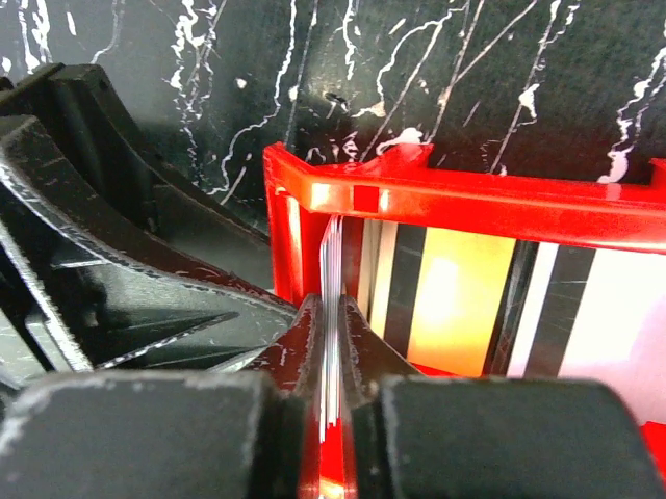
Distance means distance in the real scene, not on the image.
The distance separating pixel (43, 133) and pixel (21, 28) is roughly 0.18 metres.
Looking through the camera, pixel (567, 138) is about 0.15 metres away.
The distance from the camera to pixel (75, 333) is 0.12 metres.
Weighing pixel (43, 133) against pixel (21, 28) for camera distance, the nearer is pixel (43, 133).
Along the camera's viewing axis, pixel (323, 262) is 0.14 metres out.
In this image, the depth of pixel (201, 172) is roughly 0.21 metres.
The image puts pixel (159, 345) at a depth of 0.14 metres.
